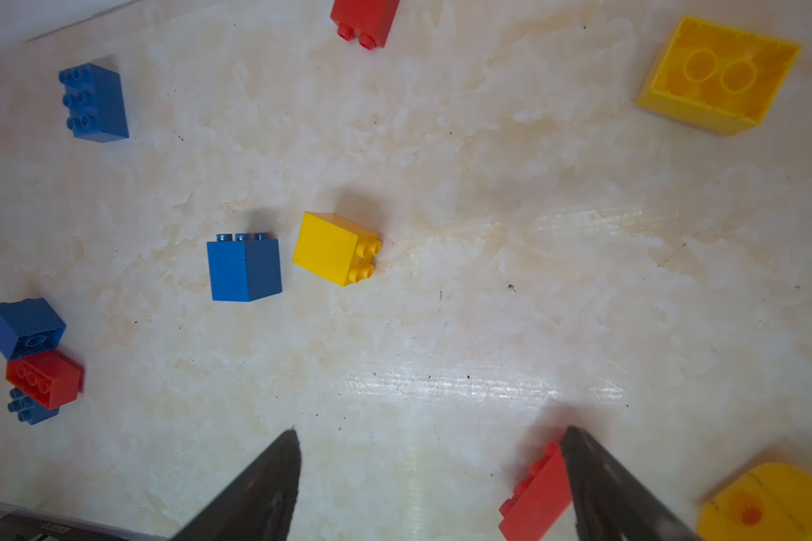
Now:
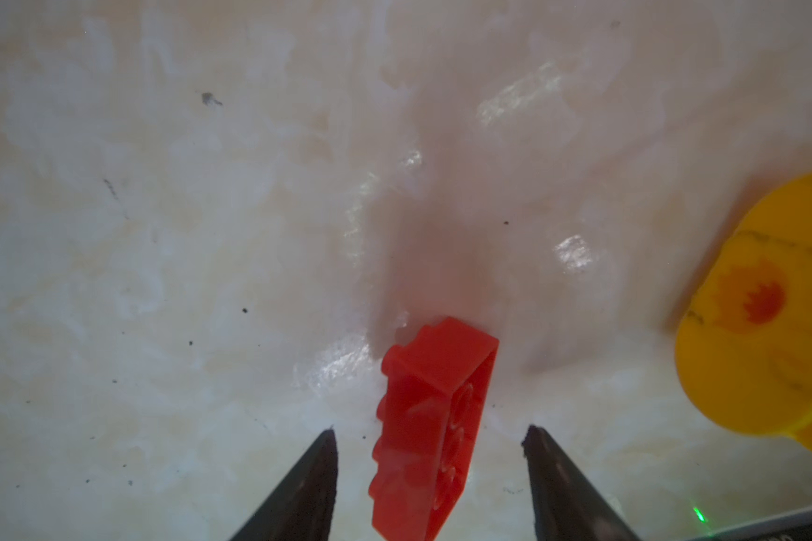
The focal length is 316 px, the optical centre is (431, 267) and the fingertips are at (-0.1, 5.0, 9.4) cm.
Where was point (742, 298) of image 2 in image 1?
[742, 508]
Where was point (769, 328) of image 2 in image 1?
[750, 528]
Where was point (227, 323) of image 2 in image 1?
[455, 378]
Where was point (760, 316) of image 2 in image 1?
[747, 521]
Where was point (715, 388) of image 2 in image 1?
out of view
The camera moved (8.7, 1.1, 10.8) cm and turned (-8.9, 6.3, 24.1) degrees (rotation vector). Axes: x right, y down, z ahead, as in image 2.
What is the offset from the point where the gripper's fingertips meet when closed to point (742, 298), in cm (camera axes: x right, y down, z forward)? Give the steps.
Same point in image 1: (742, 508)
Lens distortion: small, but non-square pixels can throw off triangulation
Depth by eye ≈ 8.2 cm
Right of the camera = (x − centre x) × depth ÷ focal length = (742 − 431) × 8.2 ÷ 316 = 8.1 cm
Down from the camera = (y − centre y) × depth ÷ focal length = (298 − 267) × 8.2 ÷ 316 = 0.8 cm
Offset = (right, down, depth) − fingertips = (8.1, 0.8, 8.2) − (-0.1, 5.0, 9.4) = (8.2, -4.2, -1.2) cm
If I closed now, would that point be between the fingertips? no
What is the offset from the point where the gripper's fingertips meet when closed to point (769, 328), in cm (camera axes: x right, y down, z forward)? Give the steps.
Same point in image 1: (750, 528)
Lens distortion: small, but non-square pixels can throw off triangulation
Depth by eye ≈ 7.5 cm
Right of the camera = (x − centre x) × depth ÷ focal length = (769 − 431) × 7.5 ÷ 316 = 8.0 cm
Down from the camera = (y − centre y) × depth ÷ focal length = (328 − 267) × 7.5 ÷ 316 = 1.4 cm
Offset = (right, down, depth) − fingertips = (8.0, 1.4, 7.5) − (-0.1, 5.0, 9.4) = (8.1, -3.6, -1.9) cm
If I closed now, would that point be between the fingertips? no
